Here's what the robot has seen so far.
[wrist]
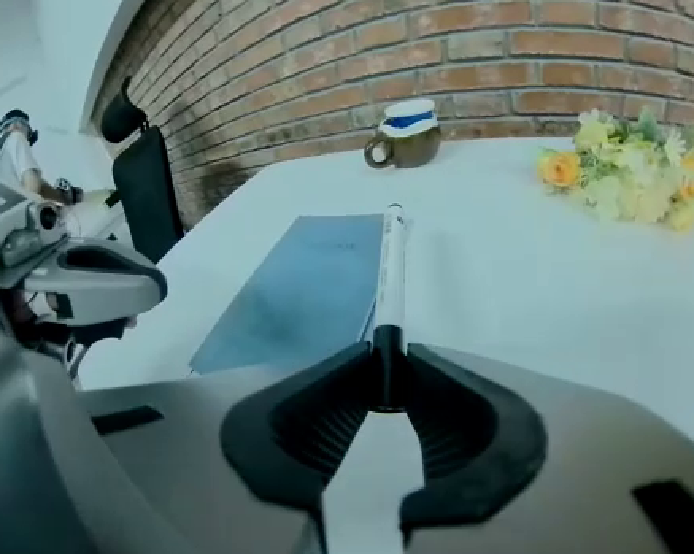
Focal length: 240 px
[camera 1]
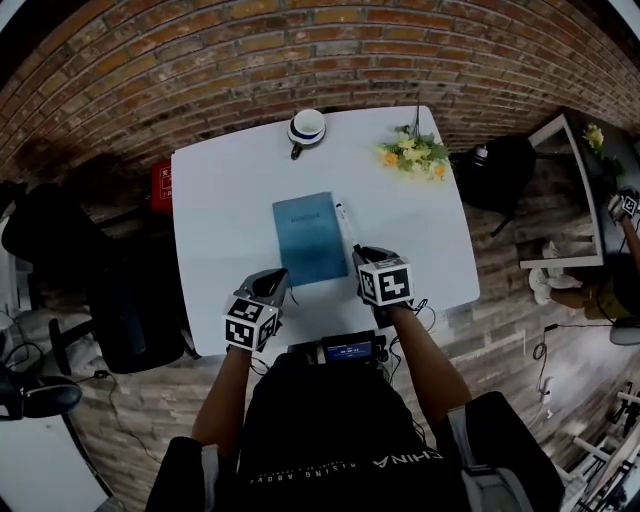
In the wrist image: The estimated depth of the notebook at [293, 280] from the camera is 0.24 m.
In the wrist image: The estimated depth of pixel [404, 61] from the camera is 0.36 m.
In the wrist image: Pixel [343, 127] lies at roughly 0.54 m from the camera.
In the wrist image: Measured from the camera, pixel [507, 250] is 0.18 m away.
